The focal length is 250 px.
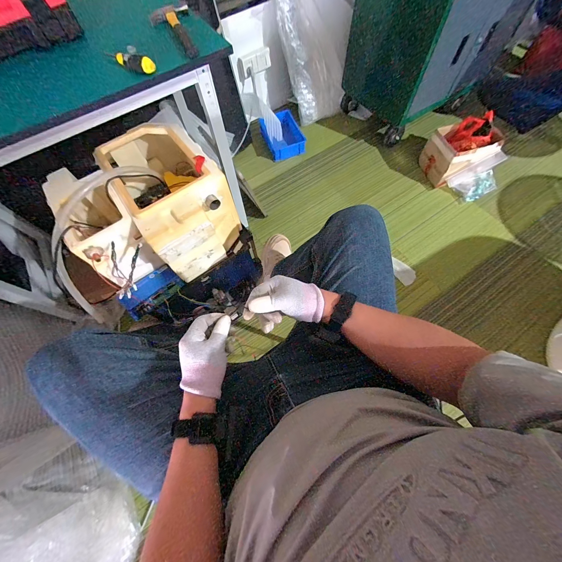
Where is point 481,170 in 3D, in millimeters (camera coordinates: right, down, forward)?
(972, -534, 1221)

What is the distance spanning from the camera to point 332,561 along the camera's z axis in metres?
0.19

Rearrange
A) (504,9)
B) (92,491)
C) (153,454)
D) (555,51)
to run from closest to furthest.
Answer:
(153,454), (92,491), (504,9), (555,51)

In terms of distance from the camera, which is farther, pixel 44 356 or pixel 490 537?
pixel 44 356

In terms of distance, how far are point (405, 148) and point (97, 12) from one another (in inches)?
54.02

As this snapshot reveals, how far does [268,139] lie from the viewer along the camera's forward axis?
55.59 inches

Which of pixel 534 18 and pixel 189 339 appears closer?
pixel 189 339

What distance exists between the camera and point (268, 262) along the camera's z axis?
0.90m

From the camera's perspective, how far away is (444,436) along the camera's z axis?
0.23m

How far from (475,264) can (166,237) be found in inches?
50.18

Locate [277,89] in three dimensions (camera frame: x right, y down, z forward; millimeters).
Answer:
(-19, -1123, 1479)

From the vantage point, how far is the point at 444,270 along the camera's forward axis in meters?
1.15

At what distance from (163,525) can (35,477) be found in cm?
65.0

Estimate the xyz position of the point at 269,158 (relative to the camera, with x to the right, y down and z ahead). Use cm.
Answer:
(-6.5, -70.4, 144.8)

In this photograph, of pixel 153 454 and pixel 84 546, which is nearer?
pixel 153 454

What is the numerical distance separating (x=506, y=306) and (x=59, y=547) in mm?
1650

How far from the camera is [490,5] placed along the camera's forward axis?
1060mm

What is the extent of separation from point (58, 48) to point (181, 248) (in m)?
0.59

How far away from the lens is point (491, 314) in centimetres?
107.2

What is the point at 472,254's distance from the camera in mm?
1155

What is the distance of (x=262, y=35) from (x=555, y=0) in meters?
1.39

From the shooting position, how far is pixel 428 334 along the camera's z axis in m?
0.36

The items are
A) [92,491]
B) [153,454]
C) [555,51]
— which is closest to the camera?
[153,454]
